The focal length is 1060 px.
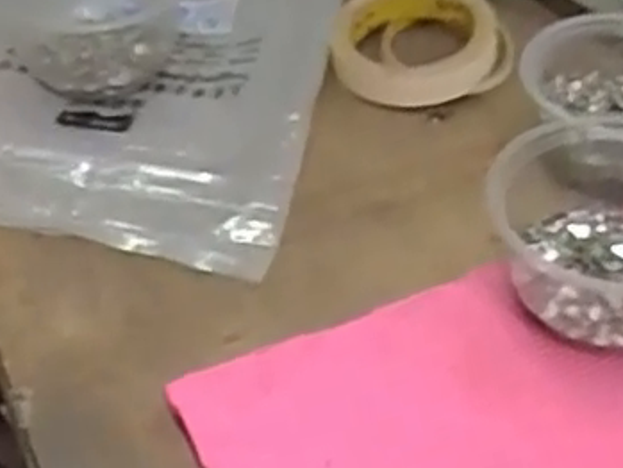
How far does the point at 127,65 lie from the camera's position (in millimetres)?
613

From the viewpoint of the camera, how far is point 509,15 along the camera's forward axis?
27.25 inches

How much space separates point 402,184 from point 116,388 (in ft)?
0.594

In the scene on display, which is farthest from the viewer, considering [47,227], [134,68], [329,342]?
[134,68]

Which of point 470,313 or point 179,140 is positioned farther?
point 179,140

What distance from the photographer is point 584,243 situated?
19.03 inches

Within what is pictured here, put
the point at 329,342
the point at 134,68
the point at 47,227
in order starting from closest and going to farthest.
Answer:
1. the point at 329,342
2. the point at 47,227
3. the point at 134,68

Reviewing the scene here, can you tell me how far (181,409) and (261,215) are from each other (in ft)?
0.426

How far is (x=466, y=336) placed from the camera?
0.476 m

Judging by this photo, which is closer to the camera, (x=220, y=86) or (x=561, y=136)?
(x=561, y=136)

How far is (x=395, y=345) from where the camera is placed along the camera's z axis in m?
0.474

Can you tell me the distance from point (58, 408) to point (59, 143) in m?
0.157

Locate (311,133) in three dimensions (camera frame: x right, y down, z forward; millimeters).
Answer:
(0, -55, 582)

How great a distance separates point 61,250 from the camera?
1.720ft

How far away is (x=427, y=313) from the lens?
1.601 feet

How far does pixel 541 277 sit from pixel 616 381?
0.183ft

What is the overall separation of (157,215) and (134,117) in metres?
0.078

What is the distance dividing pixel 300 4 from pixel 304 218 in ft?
0.531

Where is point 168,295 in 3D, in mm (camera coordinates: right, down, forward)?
(-67, 29, 509)

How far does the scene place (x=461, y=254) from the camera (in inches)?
20.34

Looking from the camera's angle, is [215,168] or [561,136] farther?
[215,168]

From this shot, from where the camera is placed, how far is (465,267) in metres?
0.515

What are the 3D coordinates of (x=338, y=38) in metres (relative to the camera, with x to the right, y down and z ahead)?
(0.015, -0.112, 0.604)
